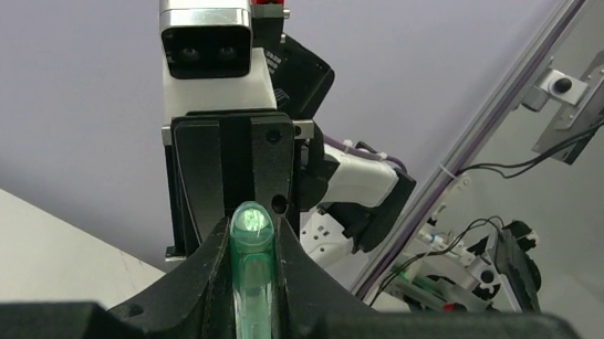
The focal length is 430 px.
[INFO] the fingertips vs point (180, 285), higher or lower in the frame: higher
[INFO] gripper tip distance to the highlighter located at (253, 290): 16 mm
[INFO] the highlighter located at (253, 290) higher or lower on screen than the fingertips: lower
